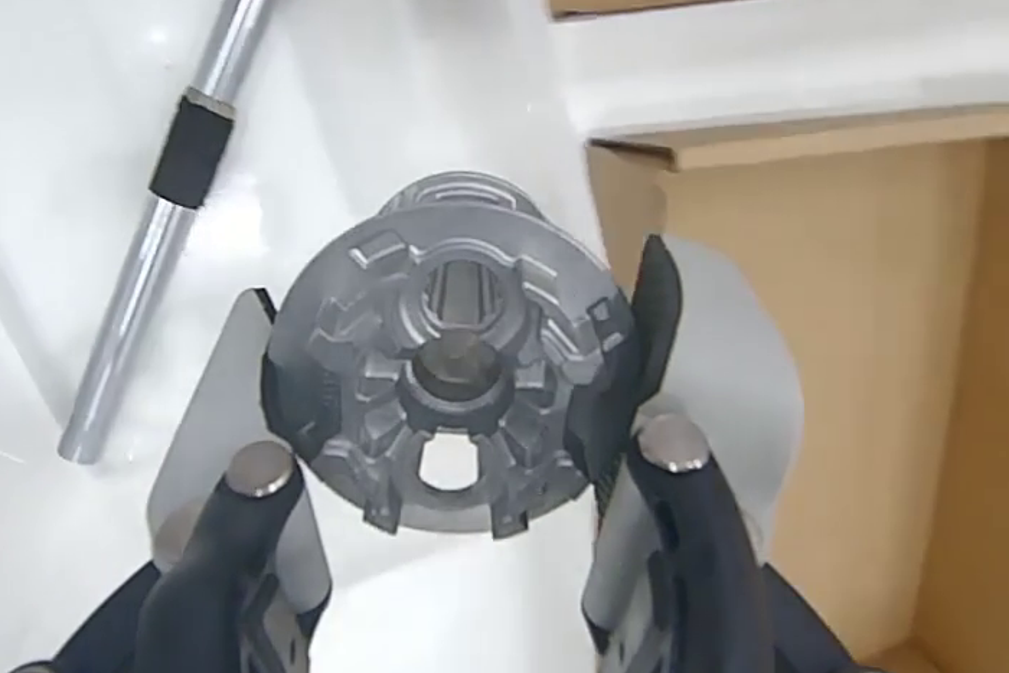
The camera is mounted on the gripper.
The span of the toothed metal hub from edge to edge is 0.057 m.
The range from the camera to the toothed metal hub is 0.108 m.
